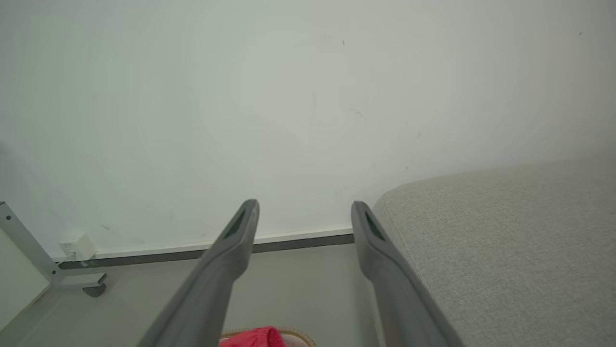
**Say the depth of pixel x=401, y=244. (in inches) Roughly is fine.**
I'd say 13 inches.

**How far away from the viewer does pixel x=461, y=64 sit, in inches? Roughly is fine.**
21 inches, roughly.

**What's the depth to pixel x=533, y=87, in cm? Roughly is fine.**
Looks like 56 centimetres.

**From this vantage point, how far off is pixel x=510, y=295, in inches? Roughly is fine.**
Depth: 8 inches.

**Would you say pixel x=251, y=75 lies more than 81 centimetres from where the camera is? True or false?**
false

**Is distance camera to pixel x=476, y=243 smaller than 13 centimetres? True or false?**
false

